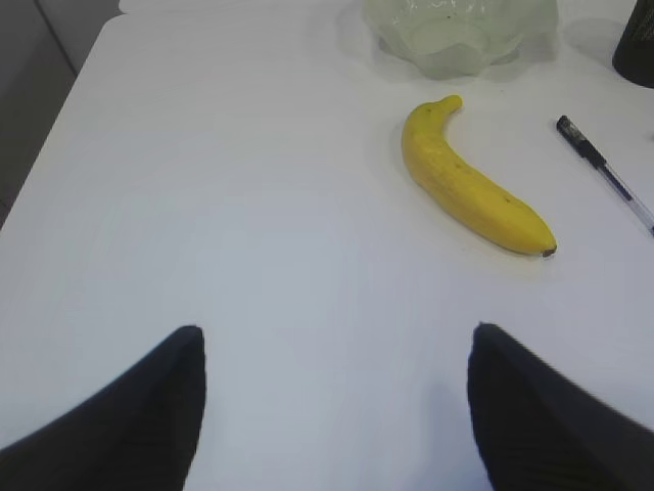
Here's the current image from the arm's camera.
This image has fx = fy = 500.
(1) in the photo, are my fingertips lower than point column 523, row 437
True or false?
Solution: False.
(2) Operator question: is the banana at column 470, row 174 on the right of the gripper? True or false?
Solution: True.
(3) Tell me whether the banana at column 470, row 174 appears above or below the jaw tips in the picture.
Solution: Above.
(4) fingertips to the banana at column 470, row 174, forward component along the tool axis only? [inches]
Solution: About 12.1 inches.
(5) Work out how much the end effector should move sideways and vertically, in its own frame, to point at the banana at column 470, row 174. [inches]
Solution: 4.5 inches right, then 1.2 inches down.
